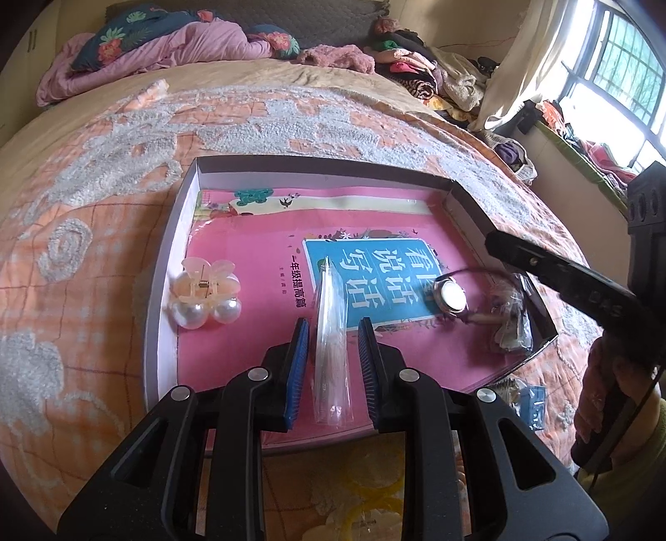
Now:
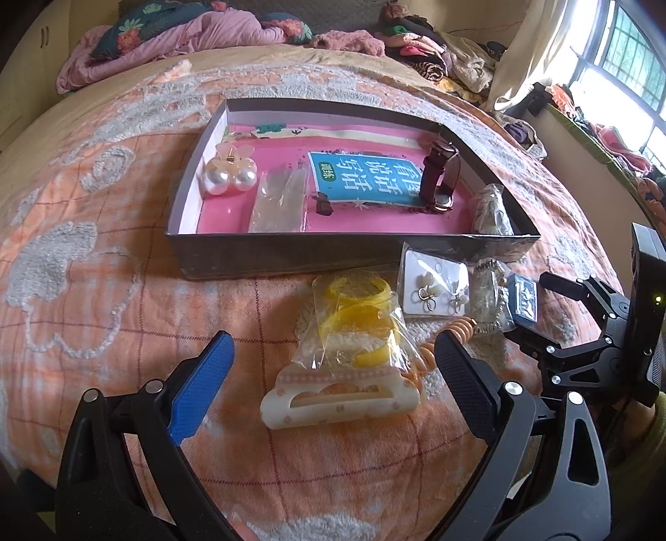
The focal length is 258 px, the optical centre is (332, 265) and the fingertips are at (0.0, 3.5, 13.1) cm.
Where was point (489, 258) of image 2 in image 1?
[507, 376]
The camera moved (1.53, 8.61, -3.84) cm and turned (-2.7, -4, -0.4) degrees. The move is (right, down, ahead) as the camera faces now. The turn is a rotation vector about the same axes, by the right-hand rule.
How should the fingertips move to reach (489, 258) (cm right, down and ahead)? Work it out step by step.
In image 1: (507, 376)
Lens distortion: too large to triangulate
Depth by eye ≈ 18.5 cm
Right of the camera ≈ 13.0 cm
Down from the camera ≈ -0.6 cm
Offset = (right, down, depth) − fingertips = (13.0, -0.6, 18.5) − (0.0, 3.5, 13.1) = (13.0, -4.1, 5.4) cm
Would closing now pinch that exact spot? no
